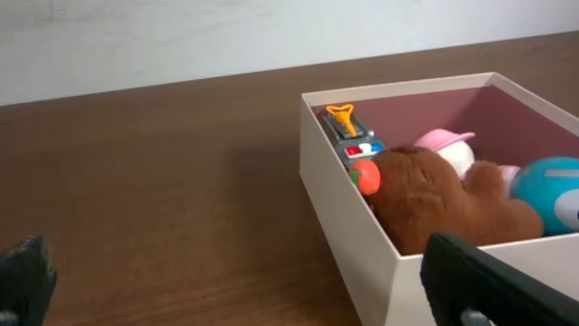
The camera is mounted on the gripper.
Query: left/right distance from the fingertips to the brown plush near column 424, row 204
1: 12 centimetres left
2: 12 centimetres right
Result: 2
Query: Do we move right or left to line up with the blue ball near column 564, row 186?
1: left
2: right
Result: 2
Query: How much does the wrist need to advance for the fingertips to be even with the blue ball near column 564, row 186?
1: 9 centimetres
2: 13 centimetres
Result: 2
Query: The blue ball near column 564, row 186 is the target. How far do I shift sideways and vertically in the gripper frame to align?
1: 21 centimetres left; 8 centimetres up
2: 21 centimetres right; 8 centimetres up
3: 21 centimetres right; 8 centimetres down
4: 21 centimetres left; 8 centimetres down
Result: 3
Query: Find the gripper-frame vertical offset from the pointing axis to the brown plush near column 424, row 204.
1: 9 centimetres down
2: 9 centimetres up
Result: 1
